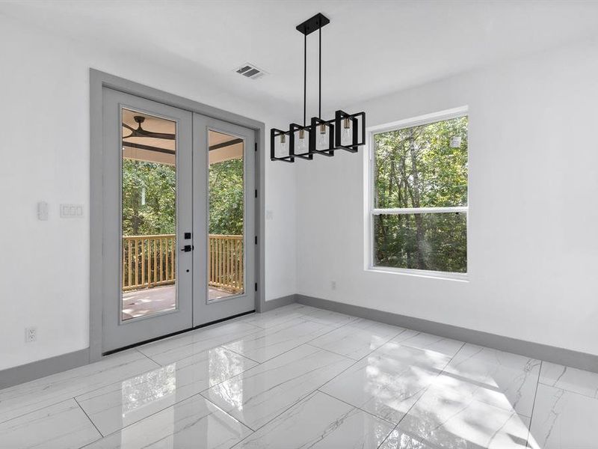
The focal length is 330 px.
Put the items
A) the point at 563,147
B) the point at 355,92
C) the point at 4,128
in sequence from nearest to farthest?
the point at 4,128, the point at 563,147, the point at 355,92

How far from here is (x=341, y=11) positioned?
2.43 meters

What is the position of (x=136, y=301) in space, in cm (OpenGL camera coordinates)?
(-161, -76, -327)

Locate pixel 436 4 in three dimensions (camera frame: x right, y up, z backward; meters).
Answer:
(0.97, 1.56, -2.36)

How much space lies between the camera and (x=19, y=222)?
2505 millimetres

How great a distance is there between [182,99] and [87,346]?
2.54 metres

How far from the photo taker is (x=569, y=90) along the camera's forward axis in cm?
290

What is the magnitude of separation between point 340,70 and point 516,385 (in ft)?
10.2

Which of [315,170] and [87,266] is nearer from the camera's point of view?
[87,266]

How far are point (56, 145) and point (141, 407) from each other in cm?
214

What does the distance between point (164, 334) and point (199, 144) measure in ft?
6.91

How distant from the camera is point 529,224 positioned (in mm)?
3087

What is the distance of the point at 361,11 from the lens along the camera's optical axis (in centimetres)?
243

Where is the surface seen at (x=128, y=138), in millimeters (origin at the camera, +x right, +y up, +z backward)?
(-1663, 833, -3216)

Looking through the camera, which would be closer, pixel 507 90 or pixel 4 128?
pixel 4 128

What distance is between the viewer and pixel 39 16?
2.47 metres

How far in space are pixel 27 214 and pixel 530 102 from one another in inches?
173

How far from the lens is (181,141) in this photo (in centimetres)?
359

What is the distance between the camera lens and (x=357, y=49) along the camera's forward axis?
2.94 m

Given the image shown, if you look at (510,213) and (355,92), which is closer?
(510,213)

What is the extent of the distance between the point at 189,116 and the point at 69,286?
2.07 meters

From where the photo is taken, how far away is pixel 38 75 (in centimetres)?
261

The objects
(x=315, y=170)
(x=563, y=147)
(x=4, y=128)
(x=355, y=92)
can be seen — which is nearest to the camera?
(x=4, y=128)
